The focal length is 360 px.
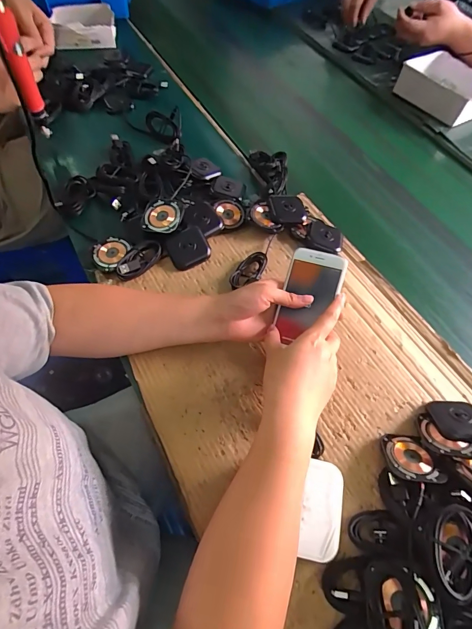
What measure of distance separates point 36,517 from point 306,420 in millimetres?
237

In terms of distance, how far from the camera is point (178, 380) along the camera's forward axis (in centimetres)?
44.9

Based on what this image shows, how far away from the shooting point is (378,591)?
1.069 feet

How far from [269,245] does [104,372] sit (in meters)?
0.840

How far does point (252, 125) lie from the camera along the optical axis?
77.6cm

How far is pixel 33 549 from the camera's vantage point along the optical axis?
0.843ft

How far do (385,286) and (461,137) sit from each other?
50.2cm

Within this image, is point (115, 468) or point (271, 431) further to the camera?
point (115, 468)

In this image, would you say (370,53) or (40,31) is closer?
(40,31)

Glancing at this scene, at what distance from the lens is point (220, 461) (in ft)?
1.324

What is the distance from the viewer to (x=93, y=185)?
0.606 metres

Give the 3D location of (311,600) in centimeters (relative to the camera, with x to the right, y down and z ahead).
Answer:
(7.1, 27.3, 34.6)

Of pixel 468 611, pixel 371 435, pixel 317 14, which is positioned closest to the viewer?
pixel 468 611

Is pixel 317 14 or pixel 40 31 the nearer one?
pixel 40 31

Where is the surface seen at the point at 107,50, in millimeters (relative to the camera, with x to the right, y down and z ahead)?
(-308, -634, 871)

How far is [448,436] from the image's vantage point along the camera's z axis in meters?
0.401

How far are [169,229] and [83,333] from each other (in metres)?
0.199

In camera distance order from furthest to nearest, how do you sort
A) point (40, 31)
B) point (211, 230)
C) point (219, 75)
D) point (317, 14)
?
point (317, 14) → point (219, 75) → point (40, 31) → point (211, 230)

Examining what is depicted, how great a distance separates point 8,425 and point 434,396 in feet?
1.510

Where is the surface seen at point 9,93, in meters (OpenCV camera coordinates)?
(-0.422, -0.414, 0.678)

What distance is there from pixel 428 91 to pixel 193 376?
2.614 ft

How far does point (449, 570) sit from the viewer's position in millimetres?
306

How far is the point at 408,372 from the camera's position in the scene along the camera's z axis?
0.467m
